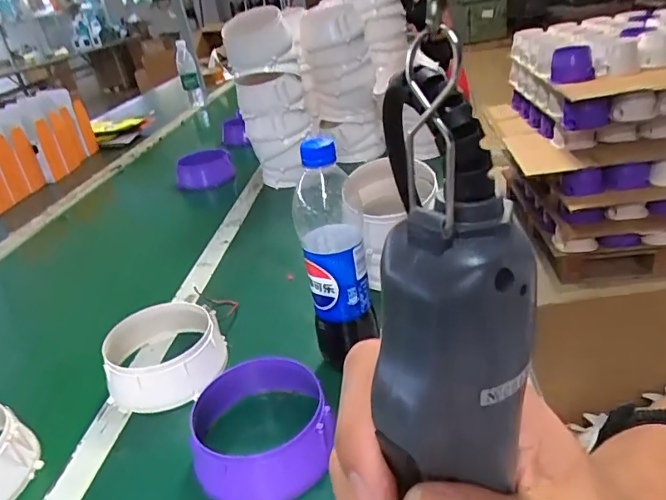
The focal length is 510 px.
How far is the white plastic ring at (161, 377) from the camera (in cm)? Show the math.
Edge pixels: (101, 354), (227, 354)
Real size ≈ 13.8 cm
Size in the image = 227 − 101 = 126 px
Depth = focal length × real size ÷ size in the image = 510 × 13.8 ÷ 126 = 55.9 cm
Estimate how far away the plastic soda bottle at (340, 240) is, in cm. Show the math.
Edge pixels: (309, 137), (351, 347)
Real size ≈ 20.7 cm
Size in the image = √((351 − 309)² + (347 − 137)²) = 214 px
Depth = focal length × real size ÷ size in the image = 510 × 20.7 ÷ 214 = 49.3 cm
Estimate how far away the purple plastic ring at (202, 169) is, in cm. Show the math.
Edge pixels: (176, 174), (234, 166)
Real size ≈ 13.4 cm
Size in the image = √((234 − 176)² + (174 − 166)²) = 59 px
Depth = focal length × real size ÷ size in the image = 510 × 13.4 ÷ 59 = 115.8 cm
